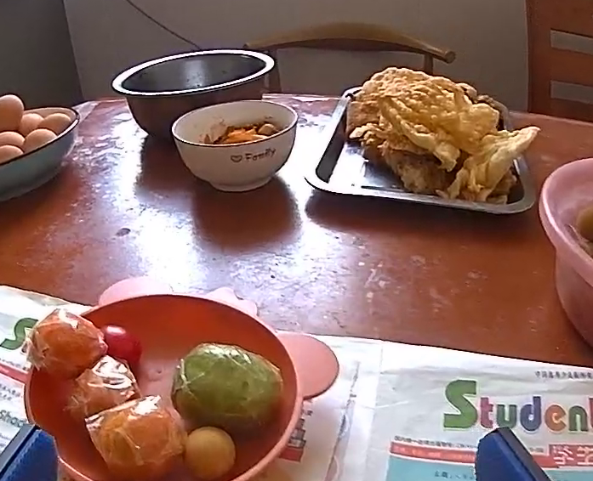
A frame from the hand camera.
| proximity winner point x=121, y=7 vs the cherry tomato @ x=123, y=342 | The cherry tomato @ x=123, y=342 |
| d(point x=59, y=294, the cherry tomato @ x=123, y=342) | 112 millimetres |
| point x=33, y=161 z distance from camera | 481 millimetres |
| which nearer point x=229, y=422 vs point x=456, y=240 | Point x=229, y=422 |
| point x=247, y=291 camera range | 360 millimetres |
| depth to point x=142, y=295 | 315 millimetres |
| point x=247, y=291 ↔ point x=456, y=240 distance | 169 millimetres |
